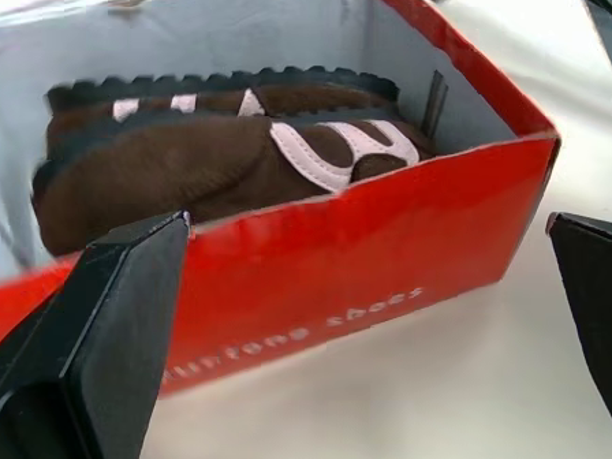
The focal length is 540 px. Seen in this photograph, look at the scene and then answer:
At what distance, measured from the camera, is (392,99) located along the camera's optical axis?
0.760ft

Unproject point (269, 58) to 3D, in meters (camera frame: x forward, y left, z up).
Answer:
(0.252, 0.017, 0.081)

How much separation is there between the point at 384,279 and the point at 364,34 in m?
0.135

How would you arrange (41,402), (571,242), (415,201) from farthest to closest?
1. (415,201)
2. (571,242)
3. (41,402)

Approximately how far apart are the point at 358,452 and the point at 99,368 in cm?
12.2

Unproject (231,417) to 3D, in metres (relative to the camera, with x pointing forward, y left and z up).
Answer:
(0.175, 0.024, -0.060)

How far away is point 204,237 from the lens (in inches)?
5.09

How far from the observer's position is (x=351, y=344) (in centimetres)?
19.2

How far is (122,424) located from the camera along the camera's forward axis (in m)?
0.071

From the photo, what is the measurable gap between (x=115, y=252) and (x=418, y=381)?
0.433ft

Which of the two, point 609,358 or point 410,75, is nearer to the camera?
point 609,358

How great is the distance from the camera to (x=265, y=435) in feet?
0.562

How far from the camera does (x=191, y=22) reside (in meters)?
0.233

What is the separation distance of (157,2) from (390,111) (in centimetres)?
10.8

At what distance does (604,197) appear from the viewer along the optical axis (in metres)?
0.246

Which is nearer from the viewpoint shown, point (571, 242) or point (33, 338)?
point (33, 338)

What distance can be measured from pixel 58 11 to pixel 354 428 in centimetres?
19.2

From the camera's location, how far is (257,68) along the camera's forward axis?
25.1 centimetres

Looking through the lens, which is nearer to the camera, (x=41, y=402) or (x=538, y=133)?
(x=41, y=402)

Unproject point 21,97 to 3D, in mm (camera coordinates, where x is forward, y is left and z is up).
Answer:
(221, 117, 54)

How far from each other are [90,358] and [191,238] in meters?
0.066

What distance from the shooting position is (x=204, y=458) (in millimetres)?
167

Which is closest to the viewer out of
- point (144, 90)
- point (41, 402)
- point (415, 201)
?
point (41, 402)
